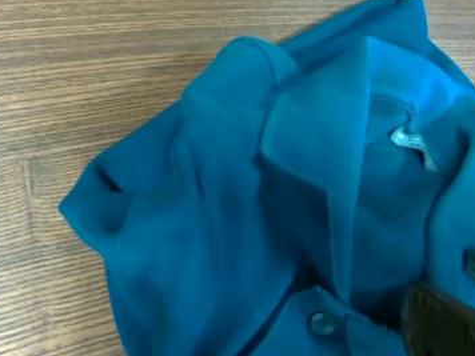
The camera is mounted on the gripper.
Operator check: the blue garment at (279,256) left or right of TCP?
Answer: right
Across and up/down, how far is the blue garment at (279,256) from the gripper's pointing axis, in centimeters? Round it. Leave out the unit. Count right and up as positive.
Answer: 4, -7
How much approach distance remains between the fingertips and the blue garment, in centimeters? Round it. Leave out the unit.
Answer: 10
